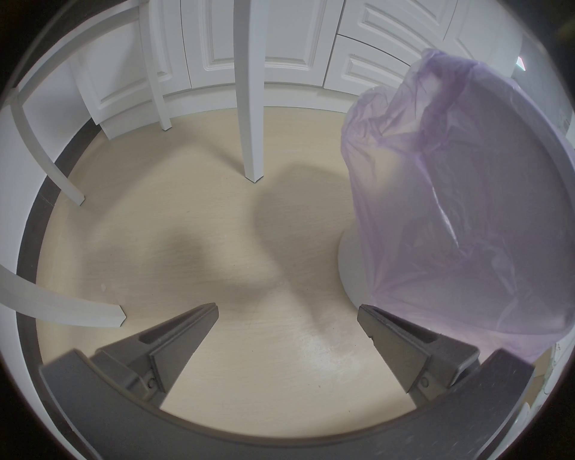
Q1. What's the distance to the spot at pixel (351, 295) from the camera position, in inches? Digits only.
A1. 7.7

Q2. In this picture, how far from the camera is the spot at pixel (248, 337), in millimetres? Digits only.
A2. 169

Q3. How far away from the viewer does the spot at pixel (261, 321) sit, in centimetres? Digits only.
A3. 18.0

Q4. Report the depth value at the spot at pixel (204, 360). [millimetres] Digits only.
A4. 147

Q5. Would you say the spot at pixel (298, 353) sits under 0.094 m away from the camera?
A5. No

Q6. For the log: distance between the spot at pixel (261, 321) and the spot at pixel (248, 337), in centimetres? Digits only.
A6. 2.7

